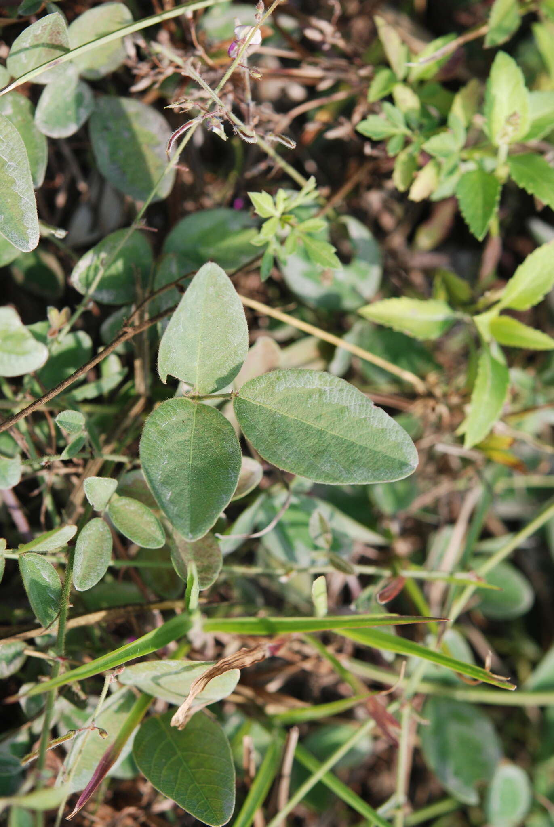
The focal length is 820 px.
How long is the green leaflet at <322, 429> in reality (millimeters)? 54 mm
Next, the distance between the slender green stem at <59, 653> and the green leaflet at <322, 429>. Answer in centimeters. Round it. 10 cm
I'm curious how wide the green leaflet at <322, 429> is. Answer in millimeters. 29 mm
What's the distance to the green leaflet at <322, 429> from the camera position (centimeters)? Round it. 23 cm
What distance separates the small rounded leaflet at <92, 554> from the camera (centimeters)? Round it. 23 cm
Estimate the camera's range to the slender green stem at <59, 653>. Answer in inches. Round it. 9 in
